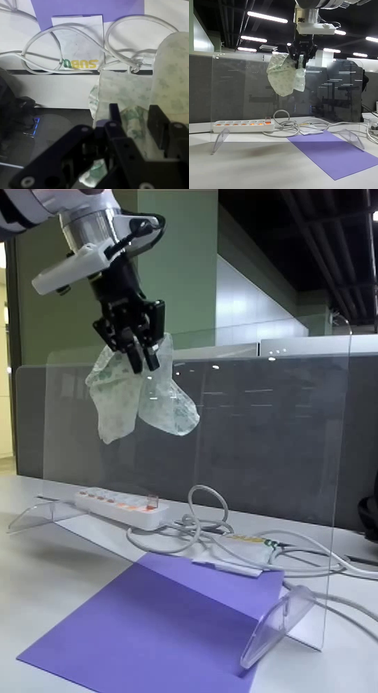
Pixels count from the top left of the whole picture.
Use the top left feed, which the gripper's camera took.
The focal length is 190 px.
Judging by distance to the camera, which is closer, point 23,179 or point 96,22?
point 23,179

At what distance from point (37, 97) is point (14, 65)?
141 mm

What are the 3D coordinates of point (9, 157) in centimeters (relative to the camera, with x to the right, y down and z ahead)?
(-27.9, 20.9, 64.2)

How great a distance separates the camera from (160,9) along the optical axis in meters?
0.430

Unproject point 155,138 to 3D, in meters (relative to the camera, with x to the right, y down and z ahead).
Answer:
(0.048, 0.034, 0.149)

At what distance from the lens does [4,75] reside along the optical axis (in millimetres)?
637

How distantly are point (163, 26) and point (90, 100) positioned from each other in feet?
0.994

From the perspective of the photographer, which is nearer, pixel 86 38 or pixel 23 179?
pixel 23 179

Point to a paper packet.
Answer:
(82, 42)

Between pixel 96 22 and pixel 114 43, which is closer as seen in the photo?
pixel 96 22

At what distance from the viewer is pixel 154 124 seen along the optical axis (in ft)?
0.500

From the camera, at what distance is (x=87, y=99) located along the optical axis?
664 mm

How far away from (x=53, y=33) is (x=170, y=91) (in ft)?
1.294

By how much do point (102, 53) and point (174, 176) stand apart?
0.455m

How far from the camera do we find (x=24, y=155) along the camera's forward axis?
25.96 inches

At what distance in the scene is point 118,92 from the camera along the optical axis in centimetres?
21.6

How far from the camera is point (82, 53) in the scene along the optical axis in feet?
1.713

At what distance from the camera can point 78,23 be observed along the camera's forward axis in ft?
1.548
